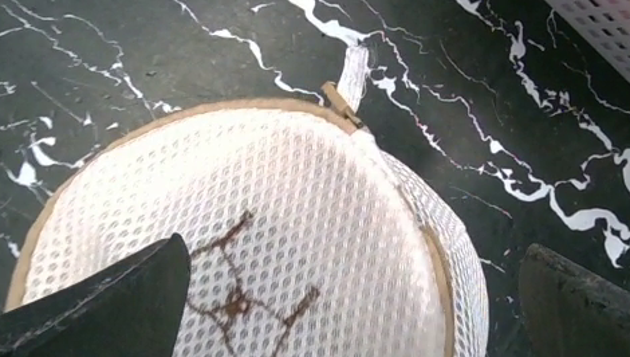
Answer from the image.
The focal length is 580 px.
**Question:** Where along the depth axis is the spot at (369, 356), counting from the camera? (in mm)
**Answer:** 178 mm

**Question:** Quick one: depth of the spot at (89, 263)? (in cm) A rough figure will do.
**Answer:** 21 cm

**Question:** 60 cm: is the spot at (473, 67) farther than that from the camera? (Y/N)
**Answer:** N

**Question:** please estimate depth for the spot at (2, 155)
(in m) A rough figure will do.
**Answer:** 0.25 m

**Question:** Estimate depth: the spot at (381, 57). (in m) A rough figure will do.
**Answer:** 0.29 m

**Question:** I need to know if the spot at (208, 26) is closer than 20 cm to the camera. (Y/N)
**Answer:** N

